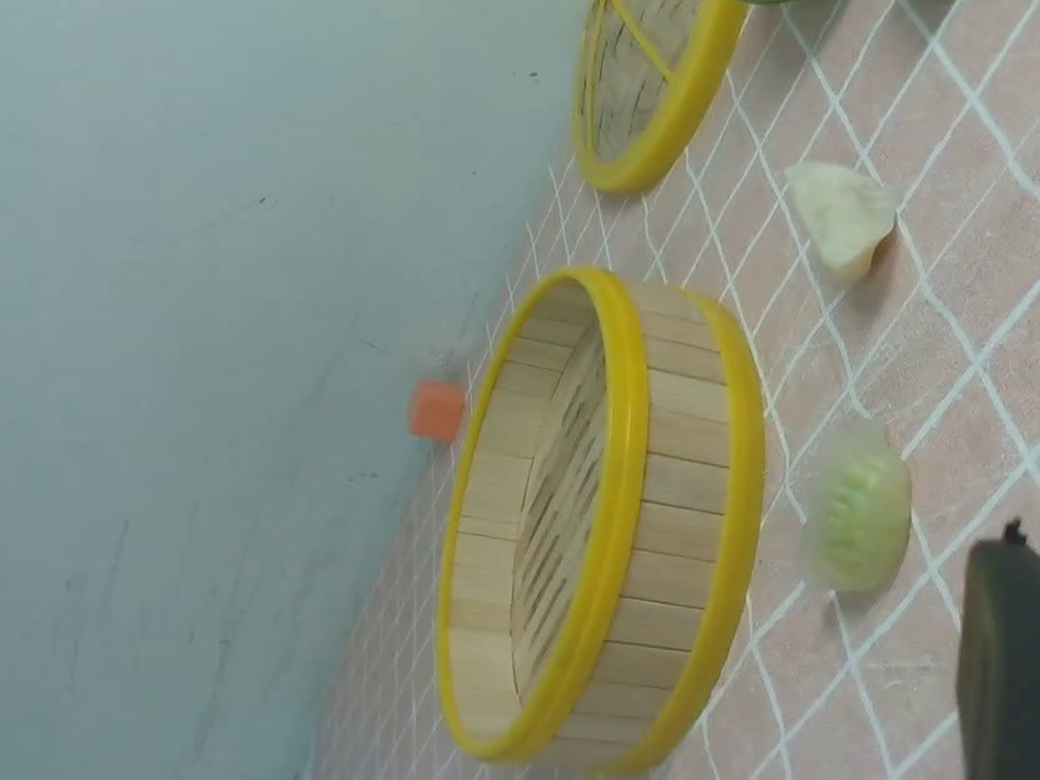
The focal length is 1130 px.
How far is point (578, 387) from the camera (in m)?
0.576
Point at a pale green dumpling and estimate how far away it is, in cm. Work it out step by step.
Pixel: (857, 505)
Edge pixels: (855, 596), (859, 417)
Size in the image = √((859 − 855)² + (596 − 417)²) = 179 px
Physical size ≈ 6.2 cm
Distance = focal length × physical size ÷ size in the image = 1130 × 6.2 ÷ 179 = 39.1 cm
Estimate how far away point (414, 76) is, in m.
0.778
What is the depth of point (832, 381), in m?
0.419
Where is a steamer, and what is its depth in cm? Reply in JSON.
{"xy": [678, 505], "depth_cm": 43.0}
